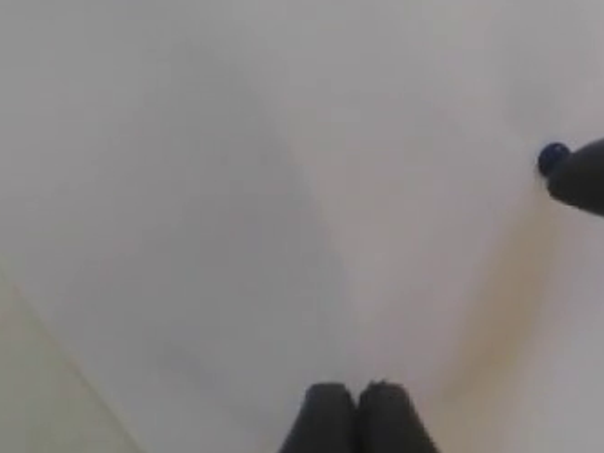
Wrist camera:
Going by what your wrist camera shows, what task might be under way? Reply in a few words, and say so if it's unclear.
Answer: Unclear; perhaps handling something small and dark blue
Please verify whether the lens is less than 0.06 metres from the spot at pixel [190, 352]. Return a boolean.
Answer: false
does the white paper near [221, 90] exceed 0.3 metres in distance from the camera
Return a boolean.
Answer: false
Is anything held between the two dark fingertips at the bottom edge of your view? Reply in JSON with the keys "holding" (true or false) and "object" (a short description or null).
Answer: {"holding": false, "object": null}
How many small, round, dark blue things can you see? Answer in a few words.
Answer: Just one
